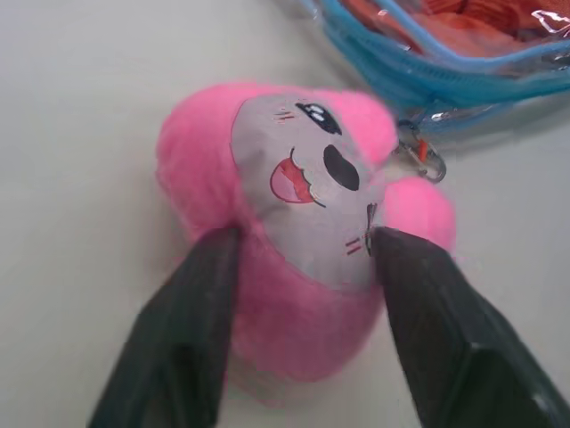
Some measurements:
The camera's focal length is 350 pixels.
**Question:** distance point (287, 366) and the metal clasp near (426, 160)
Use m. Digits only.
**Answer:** 0.110

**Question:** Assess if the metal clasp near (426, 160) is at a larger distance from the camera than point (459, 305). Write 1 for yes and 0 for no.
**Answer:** 1

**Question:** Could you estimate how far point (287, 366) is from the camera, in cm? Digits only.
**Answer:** 9.4

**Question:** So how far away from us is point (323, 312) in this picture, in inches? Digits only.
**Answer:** 3.5

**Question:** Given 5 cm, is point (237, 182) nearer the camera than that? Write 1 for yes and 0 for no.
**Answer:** 0

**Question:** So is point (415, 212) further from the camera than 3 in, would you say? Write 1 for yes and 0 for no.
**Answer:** 1

